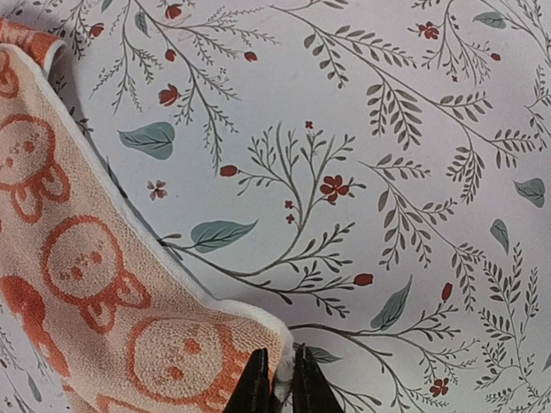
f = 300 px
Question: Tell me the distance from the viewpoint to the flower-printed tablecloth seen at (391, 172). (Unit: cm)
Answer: 14.1 cm.

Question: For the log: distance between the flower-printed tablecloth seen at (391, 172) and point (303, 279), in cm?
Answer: 6.8 cm.

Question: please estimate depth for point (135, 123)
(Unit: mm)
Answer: 143 mm.

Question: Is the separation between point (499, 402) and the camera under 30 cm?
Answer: Yes.

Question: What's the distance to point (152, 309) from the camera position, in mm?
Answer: 134 mm.

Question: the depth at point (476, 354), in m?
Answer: 0.140 m.

